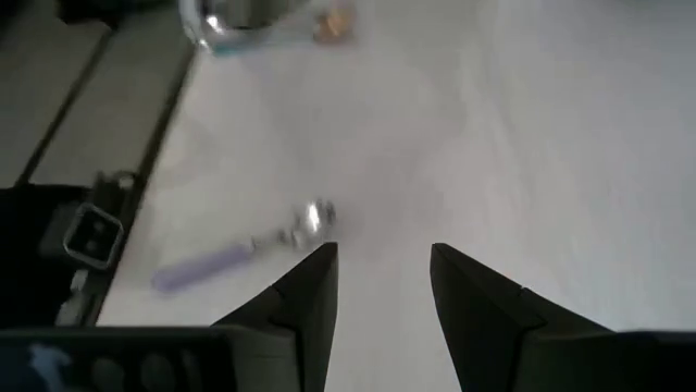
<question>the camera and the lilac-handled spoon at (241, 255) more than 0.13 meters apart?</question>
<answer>Yes.</answer>
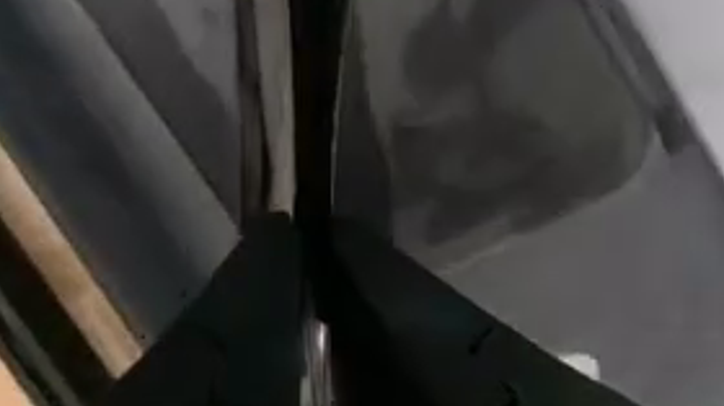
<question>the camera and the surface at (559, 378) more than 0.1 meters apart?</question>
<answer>No.</answer>
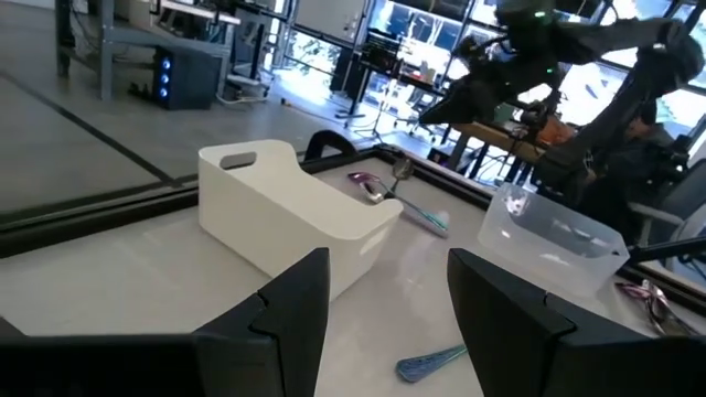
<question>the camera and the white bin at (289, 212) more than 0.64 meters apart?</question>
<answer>No.</answer>
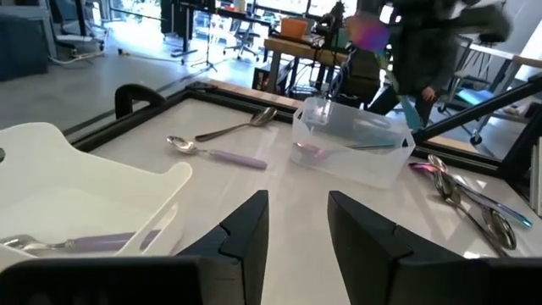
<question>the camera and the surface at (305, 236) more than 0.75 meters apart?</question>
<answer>No.</answer>
